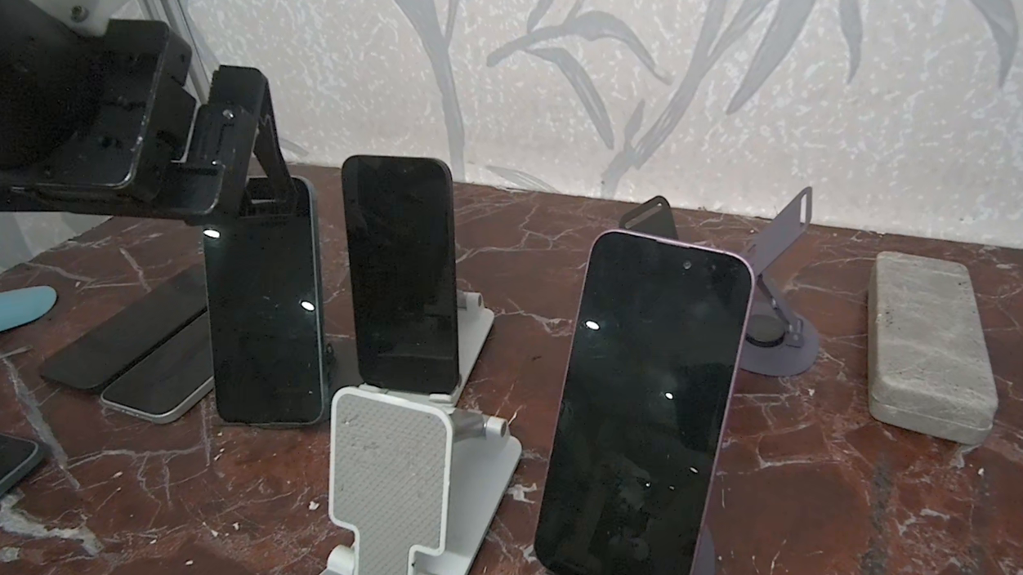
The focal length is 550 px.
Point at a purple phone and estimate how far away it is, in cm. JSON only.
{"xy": [643, 426], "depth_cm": 23.0}
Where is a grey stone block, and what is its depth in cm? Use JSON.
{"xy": [927, 343], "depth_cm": 36.9}
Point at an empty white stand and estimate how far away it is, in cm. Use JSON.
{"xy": [392, 494], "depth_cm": 26.0}
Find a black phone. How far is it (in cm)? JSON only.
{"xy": [400, 274], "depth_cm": 35.6}
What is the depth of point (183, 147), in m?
0.226
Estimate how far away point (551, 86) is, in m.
0.632
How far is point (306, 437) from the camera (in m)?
0.368
